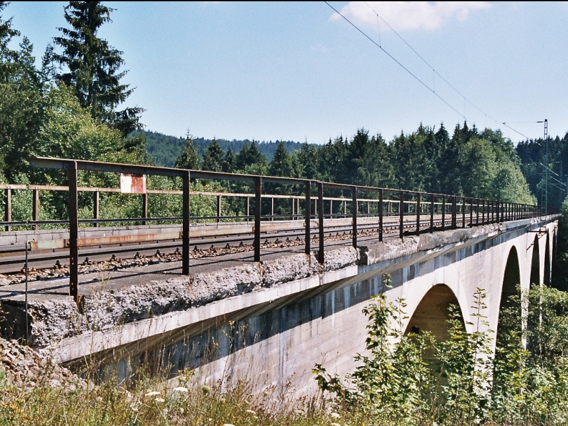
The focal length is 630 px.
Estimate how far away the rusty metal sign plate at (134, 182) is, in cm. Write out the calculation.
Opposite edges: (119, 183), (146, 183)
Real span ≈ 20.4 cm
Span in the image = 146 − 119 = 27 px
Depth = focal length × real span ÷ span in the image = 630 × 20.4 ÷ 27 = 476.0 cm
